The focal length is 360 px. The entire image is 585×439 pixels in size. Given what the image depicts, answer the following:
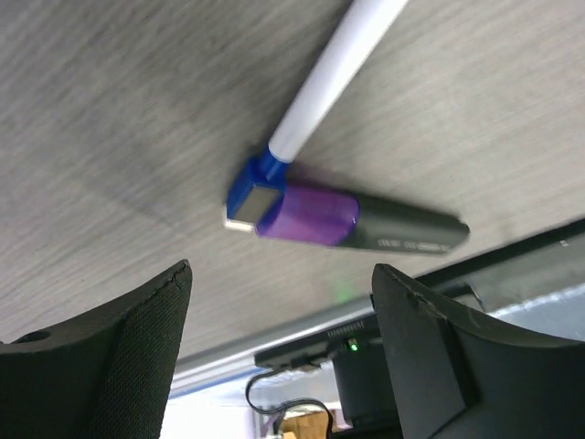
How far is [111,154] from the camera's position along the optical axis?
0.112 meters

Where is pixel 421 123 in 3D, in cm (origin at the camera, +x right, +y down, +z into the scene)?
(4.3, -3.3, 12.0)

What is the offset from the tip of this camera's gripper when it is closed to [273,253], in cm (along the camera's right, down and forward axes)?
(-0.6, -0.2, 3.2)

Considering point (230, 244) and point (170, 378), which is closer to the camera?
point (170, 378)

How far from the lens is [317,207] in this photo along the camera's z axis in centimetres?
13.0

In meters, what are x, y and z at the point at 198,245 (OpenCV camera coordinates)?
(-0.043, 0.011, 0.164)

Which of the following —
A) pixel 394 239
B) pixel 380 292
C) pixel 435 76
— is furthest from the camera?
pixel 394 239

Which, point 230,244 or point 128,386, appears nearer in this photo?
point 128,386

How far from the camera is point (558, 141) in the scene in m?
0.139

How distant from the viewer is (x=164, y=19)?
0.267ft

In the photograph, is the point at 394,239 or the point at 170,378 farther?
the point at 394,239

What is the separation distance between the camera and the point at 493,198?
168 mm

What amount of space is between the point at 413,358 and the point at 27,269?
0.540 feet

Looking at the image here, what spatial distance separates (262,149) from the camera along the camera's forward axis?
120mm

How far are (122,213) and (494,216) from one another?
0.175 meters

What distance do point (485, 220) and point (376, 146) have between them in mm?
95

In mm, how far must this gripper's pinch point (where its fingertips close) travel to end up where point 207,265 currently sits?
51

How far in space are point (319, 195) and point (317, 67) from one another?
50 mm

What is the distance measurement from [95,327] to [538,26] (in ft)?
0.444

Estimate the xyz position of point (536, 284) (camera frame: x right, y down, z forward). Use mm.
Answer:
(191, 50, 279)

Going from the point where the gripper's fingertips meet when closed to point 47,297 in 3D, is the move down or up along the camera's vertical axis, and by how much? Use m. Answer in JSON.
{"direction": "down", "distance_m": 0.021}

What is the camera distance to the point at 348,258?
197mm

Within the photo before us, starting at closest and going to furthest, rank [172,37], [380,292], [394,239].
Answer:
[172,37], [380,292], [394,239]

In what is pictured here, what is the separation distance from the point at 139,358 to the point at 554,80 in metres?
0.148

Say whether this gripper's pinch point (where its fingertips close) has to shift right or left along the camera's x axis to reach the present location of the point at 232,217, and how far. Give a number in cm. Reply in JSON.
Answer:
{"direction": "left", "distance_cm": 1.8}

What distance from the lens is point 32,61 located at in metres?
0.085

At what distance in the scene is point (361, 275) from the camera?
8.70 inches
